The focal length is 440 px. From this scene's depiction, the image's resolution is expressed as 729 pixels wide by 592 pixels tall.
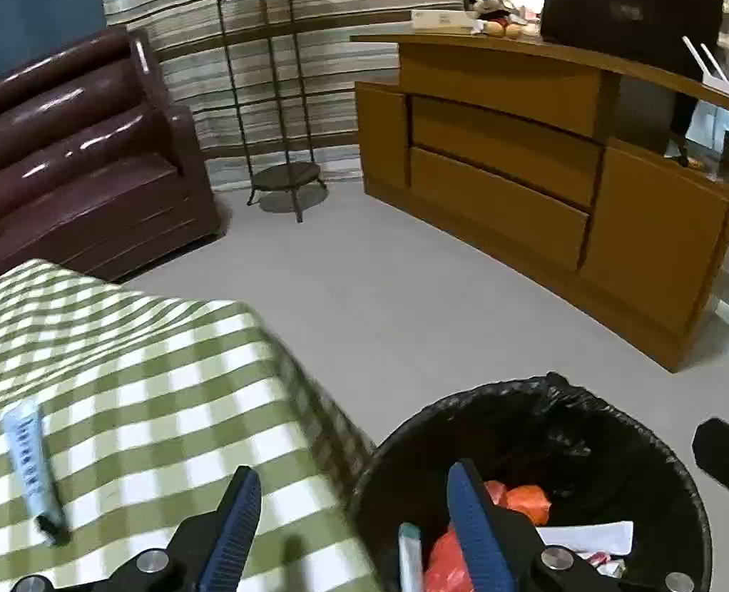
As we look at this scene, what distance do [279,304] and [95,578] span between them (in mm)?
1146

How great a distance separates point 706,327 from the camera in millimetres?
1025

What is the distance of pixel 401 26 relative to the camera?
61.47 inches

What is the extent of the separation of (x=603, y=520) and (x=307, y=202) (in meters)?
1.657

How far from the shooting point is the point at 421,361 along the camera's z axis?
1014 mm

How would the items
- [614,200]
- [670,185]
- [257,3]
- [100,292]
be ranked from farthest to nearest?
[257,3] > [614,200] > [670,185] > [100,292]

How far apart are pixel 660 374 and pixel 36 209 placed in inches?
83.09

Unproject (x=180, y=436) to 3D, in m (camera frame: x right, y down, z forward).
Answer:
(-0.078, 0.057, 0.165)

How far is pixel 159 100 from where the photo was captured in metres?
1.493

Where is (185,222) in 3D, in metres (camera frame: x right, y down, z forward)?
(-0.651, -0.289, 1.502)

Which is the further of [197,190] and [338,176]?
[338,176]

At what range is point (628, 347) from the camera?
98.6cm

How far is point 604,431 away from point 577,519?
0.254 feet

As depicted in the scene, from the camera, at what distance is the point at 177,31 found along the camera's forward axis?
160.7 cm

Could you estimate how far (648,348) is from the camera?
94.0 cm

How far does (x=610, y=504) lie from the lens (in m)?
0.254

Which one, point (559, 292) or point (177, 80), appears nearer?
point (559, 292)
